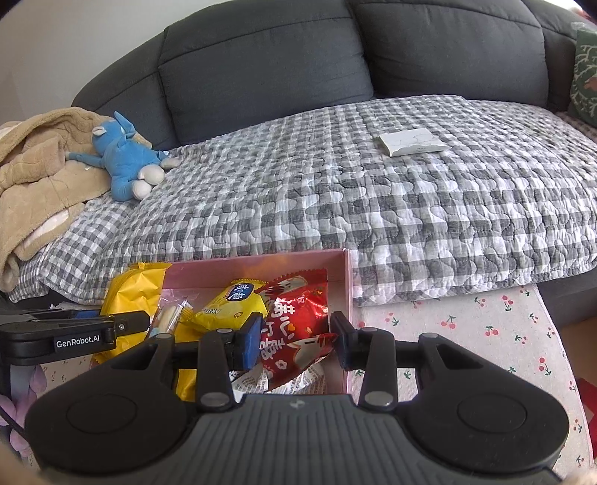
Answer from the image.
What's the depth of pixel <337, 219> in this frame in inches? Tell me briefly.
The estimated depth of pixel <337, 219> from the camera is 10.7 inches.
What's the depth of pixel <426, 256> in this frame in inches? Tell me briefly.
The estimated depth of pixel <426, 256> from the camera is 9.3 inches.
What's the depth of pixel <168, 108> in this frame in inches? Tell me briefly.
The estimated depth of pixel <168, 108> from the camera is 27.0 inches.
What's the depth of pixel <496, 172> in this frame in inches? Tell me briefly.
The estimated depth of pixel <496, 172> from the camera is 9.8 inches.
What's the depth of pixel <169, 355> in this frame in inches? Tell me briefly.
The estimated depth of pixel <169, 355> from the camera is 3.0 inches.
What's the depth of pixel <238, 58> in this frame in inches? Tell me briefly.
The estimated depth of pixel <238, 58> from the camera is 22.9 inches.
Camera distance of pixel <195, 97> in inches? Tell me briefly.
The depth of pixel <195, 97> is 25.0 inches.
Between pixel <195, 97> and pixel <426, 256>, what's the distance in inches? Tell me briefly.
Pixel <195, 97> and pixel <426, 256> are 27.8 inches apart.
